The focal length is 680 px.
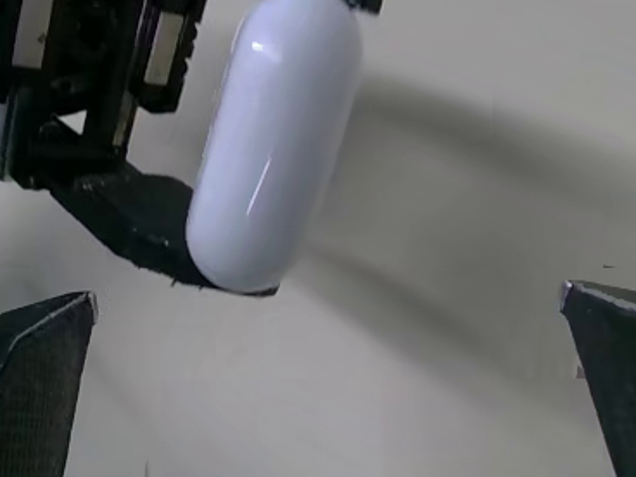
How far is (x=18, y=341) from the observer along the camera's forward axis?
0.073 meters

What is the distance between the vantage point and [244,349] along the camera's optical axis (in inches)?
9.32

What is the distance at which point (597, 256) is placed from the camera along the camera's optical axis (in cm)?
19.3

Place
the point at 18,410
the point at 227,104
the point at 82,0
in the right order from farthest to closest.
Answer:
1. the point at 82,0
2. the point at 227,104
3. the point at 18,410

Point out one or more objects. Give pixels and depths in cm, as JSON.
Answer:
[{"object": "case", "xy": [258, 137], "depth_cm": 10.2}]

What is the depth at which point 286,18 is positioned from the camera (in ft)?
0.329

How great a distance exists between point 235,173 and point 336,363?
0.127 m

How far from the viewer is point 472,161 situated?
224 millimetres

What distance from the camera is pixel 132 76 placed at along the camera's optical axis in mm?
177

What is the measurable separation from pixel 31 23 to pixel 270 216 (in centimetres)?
8.7

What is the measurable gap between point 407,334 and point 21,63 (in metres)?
0.133

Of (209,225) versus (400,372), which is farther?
(400,372)

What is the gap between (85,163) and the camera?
0.175 metres

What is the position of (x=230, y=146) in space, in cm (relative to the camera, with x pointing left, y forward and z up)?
(1.4, 10.5, 1.4)

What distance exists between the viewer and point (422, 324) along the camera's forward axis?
21.1 centimetres

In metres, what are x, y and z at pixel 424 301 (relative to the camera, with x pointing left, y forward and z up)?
(-0.033, 0.214, -0.020)

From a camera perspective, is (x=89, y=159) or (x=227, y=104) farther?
(x=89, y=159)

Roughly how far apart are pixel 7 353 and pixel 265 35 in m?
0.058
